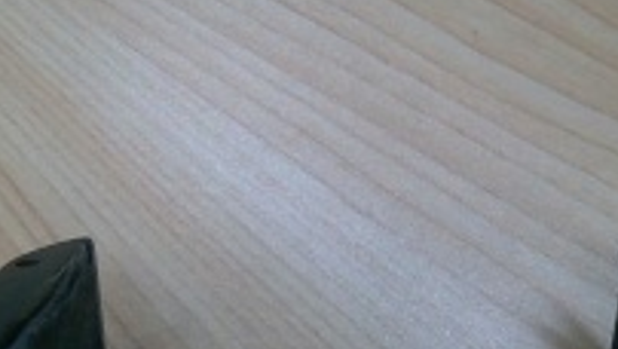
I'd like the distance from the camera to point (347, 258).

11.1 cm.

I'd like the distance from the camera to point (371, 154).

12.2 cm.

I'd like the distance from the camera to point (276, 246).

11.2 cm.

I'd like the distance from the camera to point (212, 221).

11.4 cm.

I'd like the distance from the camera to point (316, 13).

14.2 cm.

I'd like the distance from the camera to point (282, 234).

11.3 cm.

